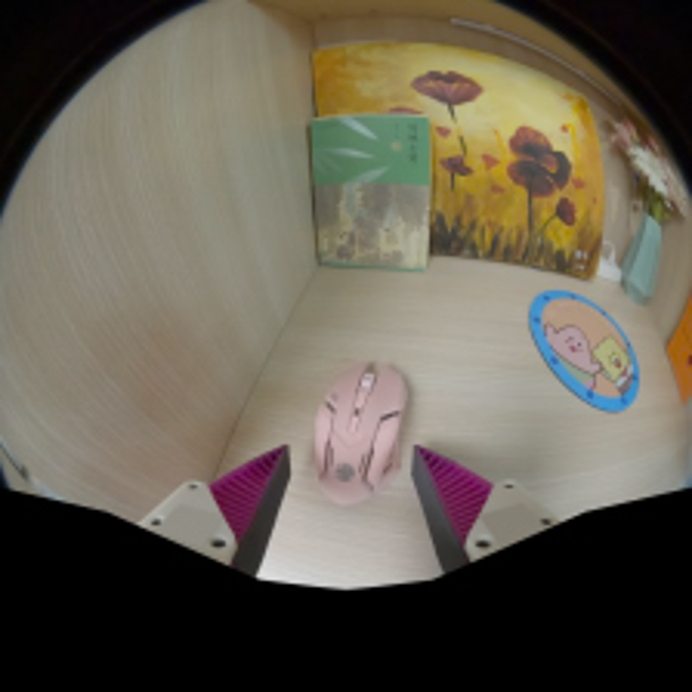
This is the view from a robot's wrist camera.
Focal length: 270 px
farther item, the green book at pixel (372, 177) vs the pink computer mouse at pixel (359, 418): green book
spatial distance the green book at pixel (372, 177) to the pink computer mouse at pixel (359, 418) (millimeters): 308
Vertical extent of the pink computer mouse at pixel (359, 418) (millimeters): 39
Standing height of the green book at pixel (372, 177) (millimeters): 221
